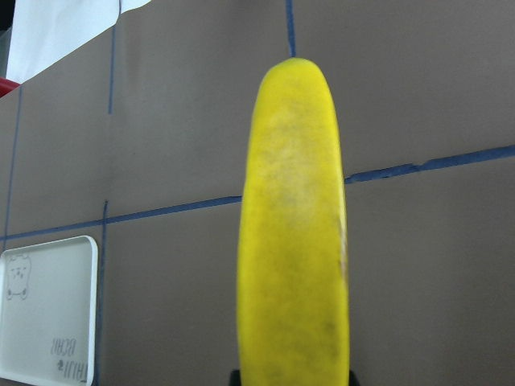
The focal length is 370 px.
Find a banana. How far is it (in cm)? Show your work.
Location: (292, 247)
Endpoints: (241, 221), (345, 221)
Apparent span = 345 − 241 = 104 px
Actual span ≈ 3.6 cm
Distance = focal length × actual span / apparent span = 370 × 3.6 / 104 = 12.8 cm
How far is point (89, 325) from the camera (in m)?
0.611
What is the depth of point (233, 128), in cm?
52.3
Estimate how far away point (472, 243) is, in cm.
33.6
